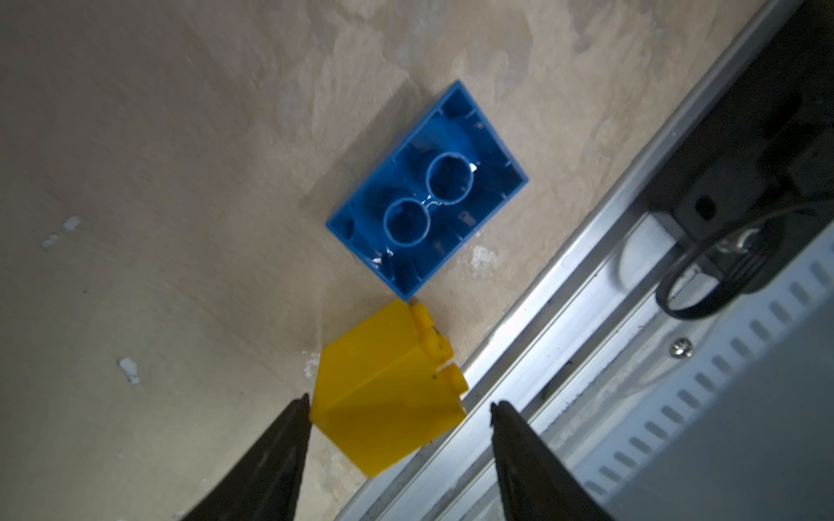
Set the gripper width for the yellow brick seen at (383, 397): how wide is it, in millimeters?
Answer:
45 millimeters.
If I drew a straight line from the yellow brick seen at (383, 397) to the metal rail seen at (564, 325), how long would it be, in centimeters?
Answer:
8.2 centimeters.
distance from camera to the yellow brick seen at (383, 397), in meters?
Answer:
0.086 meters.
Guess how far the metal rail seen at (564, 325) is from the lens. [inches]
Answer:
4.8 inches.
